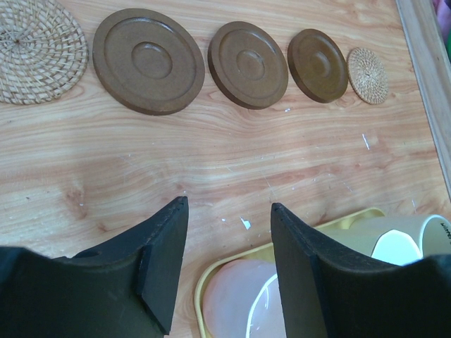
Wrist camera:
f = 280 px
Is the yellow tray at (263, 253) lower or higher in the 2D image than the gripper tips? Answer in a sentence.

In the 2D image, the yellow tray at (263, 253) appears lower than the gripper tips.

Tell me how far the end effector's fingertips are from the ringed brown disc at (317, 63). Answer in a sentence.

It measures 0.327 metres.

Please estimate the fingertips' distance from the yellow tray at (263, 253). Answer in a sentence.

It measures 0.169 metres.

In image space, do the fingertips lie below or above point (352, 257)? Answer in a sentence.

In the photo, the fingertips are above point (352, 257).

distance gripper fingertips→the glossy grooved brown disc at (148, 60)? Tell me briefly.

0.196 metres away.

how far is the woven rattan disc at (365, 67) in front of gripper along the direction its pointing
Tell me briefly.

Estimated 0.344 metres.

